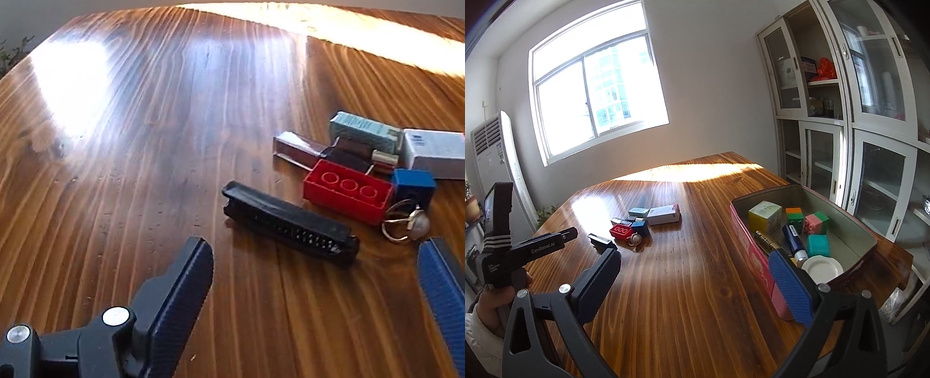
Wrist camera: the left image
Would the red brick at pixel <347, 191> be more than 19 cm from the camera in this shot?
yes
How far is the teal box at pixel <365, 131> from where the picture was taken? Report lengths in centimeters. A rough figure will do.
about 31 cm
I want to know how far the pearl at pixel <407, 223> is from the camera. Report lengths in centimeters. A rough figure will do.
about 24 cm
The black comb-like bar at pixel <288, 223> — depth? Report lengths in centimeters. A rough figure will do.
about 24 cm
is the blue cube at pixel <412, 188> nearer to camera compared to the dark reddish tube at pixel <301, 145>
yes
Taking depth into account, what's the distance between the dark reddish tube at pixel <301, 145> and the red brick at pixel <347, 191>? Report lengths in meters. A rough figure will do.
about 0.07 m
